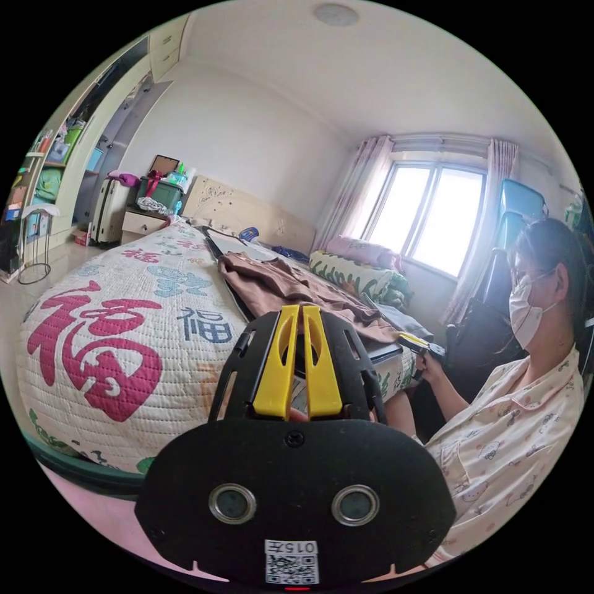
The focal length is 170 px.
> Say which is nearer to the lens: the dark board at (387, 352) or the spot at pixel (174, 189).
the dark board at (387, 352)
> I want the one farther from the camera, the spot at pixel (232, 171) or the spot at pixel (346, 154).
the spot at pixel (346, 154)
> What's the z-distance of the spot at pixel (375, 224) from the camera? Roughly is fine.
2.8 metres
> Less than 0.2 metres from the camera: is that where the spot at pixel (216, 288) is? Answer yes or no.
no
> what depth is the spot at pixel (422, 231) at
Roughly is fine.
2.1 metres
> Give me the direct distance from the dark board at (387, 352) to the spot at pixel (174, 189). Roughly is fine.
3.0 metres
